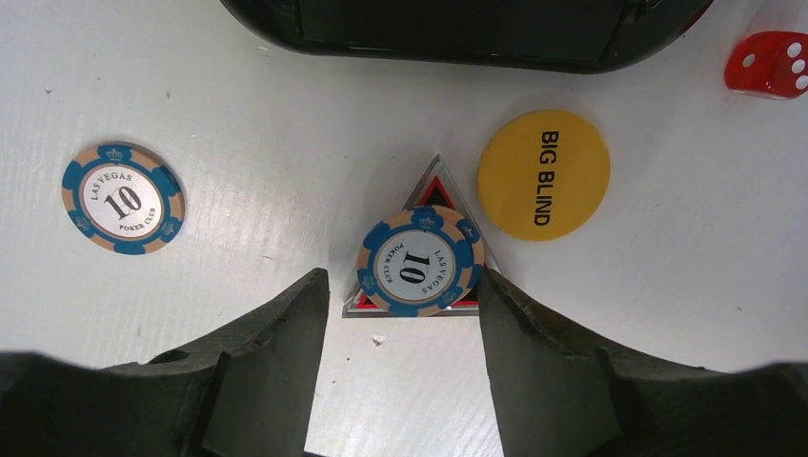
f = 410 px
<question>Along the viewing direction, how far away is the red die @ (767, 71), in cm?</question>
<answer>12.6 cm.</answer>
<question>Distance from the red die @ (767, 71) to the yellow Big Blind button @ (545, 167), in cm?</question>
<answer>7.1 cm.</answer>
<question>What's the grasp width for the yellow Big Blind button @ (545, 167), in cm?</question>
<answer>4.8 cm.</answer>
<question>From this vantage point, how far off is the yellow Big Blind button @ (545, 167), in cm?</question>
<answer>14.5 cm.</answer>
